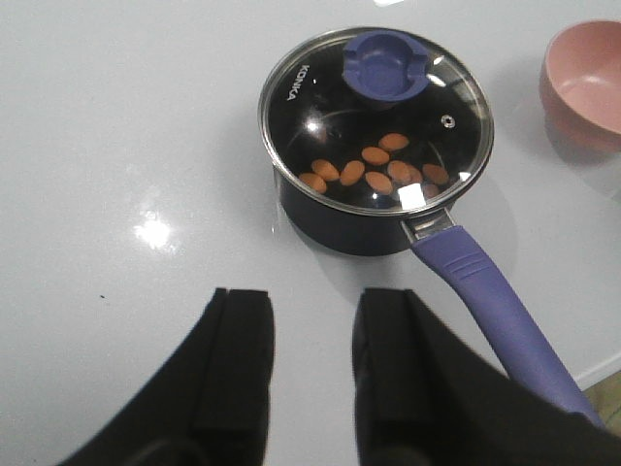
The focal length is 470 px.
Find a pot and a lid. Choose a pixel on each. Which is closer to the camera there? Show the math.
Pot: at (356, 91), depth ≈ 30.0 cm
Lid: at (414, 148), depth ≈ 35.9 cm
Comparison: 30.0 < 35.9
Answer: pot
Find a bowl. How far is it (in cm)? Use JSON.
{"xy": [580, 70], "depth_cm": 47.4}
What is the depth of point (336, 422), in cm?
33.8
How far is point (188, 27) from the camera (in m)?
0.518
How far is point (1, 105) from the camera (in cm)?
46.4
